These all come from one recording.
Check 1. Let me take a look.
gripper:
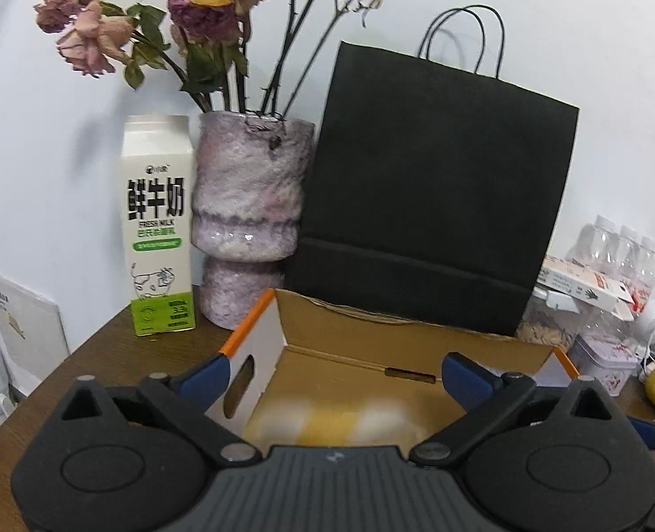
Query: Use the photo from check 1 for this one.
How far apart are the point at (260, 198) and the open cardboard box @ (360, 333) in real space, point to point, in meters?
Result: 0.167 m
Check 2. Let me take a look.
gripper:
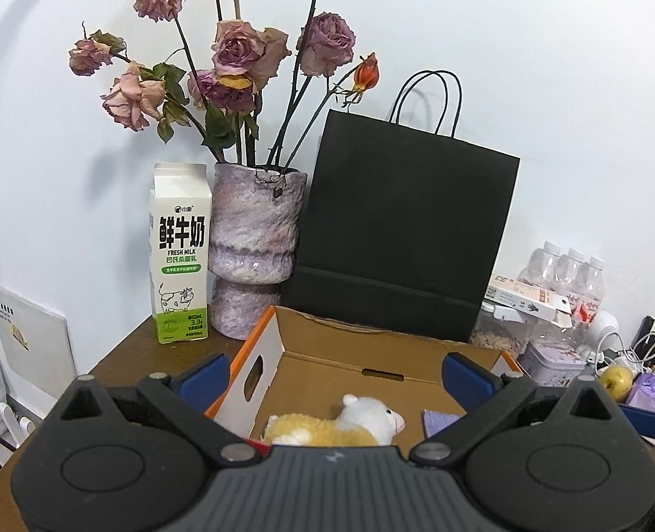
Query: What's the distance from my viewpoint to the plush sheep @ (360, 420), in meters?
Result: 0.273 m
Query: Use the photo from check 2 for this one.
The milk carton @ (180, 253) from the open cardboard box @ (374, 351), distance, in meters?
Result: 0.276 m
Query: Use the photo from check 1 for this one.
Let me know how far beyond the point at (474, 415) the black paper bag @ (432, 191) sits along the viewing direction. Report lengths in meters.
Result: 0.224 m
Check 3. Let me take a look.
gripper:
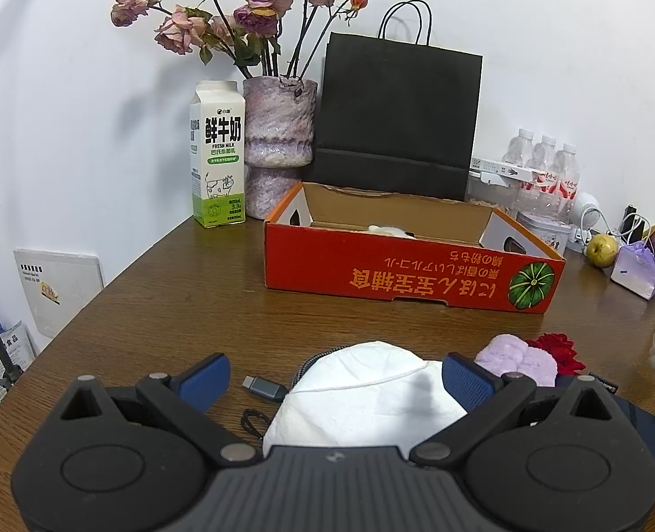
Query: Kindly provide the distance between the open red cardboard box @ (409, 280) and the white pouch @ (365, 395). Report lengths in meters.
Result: 0.179 m
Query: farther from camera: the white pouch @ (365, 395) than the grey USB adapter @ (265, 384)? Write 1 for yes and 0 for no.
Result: 0
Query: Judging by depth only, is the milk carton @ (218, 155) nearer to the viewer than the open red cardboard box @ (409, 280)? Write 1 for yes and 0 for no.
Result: 0
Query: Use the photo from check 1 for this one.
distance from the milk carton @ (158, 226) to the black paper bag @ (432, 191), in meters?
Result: 0.265 m
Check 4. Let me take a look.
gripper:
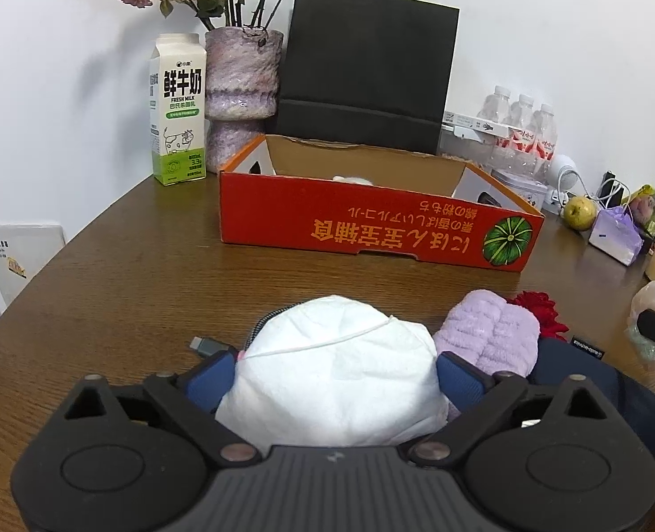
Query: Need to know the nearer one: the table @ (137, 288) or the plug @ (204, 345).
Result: the plug
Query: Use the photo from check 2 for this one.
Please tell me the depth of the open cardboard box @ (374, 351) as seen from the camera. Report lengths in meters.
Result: 0.423 m
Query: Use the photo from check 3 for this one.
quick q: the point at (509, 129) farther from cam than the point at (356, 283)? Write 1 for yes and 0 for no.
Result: 1
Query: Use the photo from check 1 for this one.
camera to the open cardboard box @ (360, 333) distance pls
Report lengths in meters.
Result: 0.332 m
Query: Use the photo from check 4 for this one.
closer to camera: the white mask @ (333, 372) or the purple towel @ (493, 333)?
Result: the white mask
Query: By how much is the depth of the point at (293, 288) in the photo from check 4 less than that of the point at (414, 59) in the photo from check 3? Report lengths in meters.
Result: 0.177 m
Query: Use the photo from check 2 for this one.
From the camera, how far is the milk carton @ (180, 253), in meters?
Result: 0.378 m
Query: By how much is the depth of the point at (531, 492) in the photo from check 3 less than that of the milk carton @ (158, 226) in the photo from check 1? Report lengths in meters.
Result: 0.255 m
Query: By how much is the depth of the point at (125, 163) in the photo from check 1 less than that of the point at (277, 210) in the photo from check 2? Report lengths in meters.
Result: 0.144 m
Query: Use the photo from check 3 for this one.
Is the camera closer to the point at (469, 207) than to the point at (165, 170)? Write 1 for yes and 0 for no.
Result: 1
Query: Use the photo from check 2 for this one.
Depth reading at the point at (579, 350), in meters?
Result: 0.500 m
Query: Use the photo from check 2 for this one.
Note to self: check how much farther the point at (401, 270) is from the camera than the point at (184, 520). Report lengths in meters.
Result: 0.373 m
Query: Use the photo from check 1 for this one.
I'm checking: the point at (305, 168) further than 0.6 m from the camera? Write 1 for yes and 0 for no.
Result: 0
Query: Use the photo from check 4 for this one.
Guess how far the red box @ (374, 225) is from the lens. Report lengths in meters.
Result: 0.298 m
